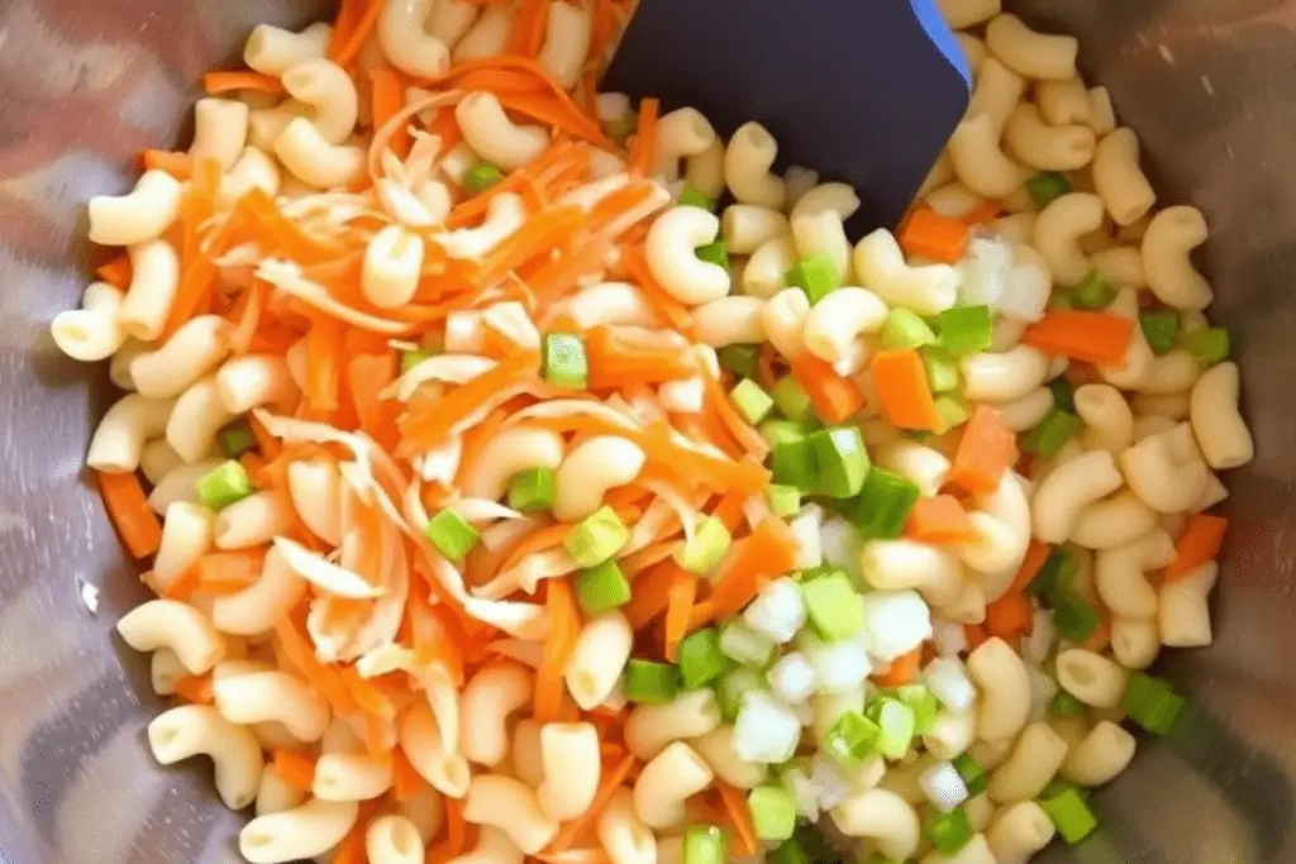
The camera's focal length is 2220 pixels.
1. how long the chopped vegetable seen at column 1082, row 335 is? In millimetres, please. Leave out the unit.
27
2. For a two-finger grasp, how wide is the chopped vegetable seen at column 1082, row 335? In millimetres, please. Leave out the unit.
12
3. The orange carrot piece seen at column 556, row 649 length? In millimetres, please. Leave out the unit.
33
